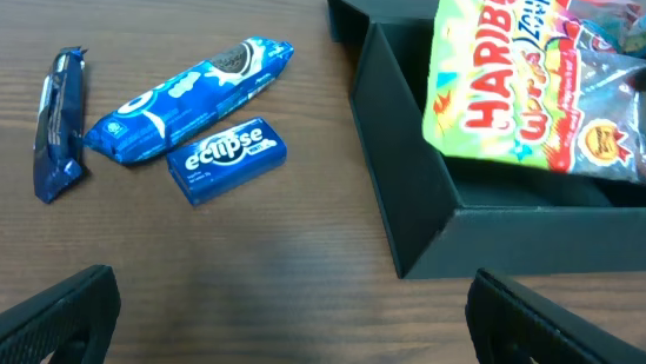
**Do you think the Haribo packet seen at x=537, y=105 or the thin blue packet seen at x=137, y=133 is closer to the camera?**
Haribo packet

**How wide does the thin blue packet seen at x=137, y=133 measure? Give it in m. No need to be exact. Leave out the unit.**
0.04

